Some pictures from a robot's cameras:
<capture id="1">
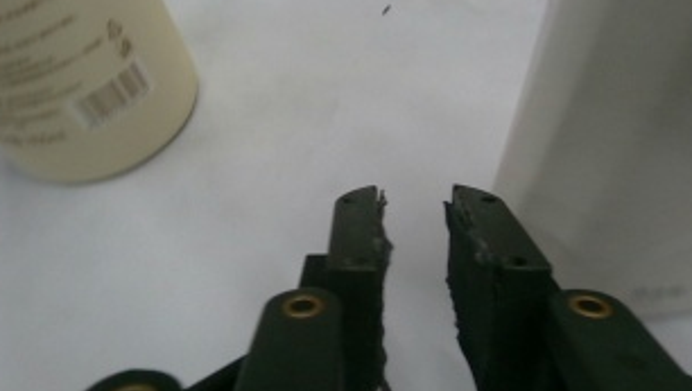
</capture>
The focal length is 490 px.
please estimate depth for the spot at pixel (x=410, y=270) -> Somewhere near 0.154 m.
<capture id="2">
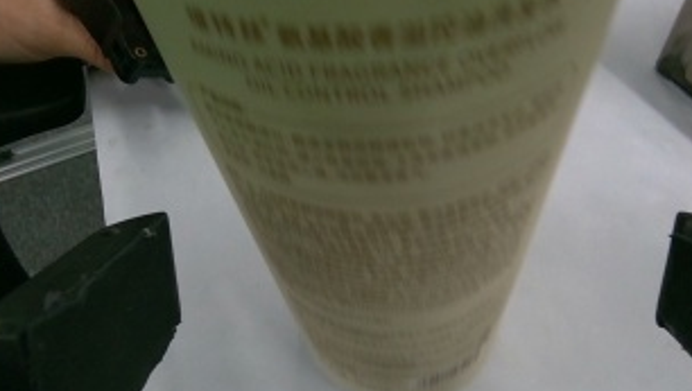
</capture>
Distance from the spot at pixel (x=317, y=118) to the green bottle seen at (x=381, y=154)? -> 0.011 m or so.
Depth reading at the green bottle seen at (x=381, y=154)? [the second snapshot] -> Maybe 0.071 m.
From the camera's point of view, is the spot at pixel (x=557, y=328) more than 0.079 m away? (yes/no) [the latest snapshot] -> Yes
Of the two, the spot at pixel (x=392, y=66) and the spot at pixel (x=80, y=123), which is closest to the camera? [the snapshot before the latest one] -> The spot at pixel (x=80, y=123) is closer to the camera.
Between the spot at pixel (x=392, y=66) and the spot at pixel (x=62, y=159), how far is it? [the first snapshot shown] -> Looks like 0.126 m.
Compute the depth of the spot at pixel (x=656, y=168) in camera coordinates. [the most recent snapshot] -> 0.230 m, roughly.
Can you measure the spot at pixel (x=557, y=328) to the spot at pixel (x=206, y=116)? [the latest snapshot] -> It's about 0.167 m.
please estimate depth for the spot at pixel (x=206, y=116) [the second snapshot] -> Around 0.079 m.
